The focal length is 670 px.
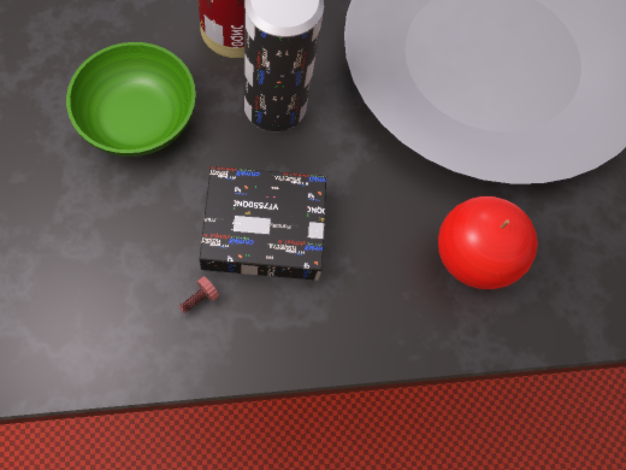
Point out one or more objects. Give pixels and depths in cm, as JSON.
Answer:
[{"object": "box", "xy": [264, 223], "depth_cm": 50.2}, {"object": "bowl", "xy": [131, 99], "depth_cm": 55.4}, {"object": "bolt", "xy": [200, 294], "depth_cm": 49.2}, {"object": "can", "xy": [279, 48], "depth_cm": 45.1}]

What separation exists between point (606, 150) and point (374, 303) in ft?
0.732

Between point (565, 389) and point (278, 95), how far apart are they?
104.5 centimetres

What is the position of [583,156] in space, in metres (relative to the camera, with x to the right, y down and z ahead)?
(0.212, -0.063, 0.560)

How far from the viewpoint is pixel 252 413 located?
1.255 metres

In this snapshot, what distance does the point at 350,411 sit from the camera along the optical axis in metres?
1.277

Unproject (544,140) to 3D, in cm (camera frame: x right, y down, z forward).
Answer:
(18.6, -7.7, 57.2)

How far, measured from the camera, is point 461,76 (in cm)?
59.3

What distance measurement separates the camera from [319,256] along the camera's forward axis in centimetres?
49.7

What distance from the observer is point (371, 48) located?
0.582 meters

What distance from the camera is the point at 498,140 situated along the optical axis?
570mm

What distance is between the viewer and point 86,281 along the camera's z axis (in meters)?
0.499

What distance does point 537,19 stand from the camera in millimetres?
622
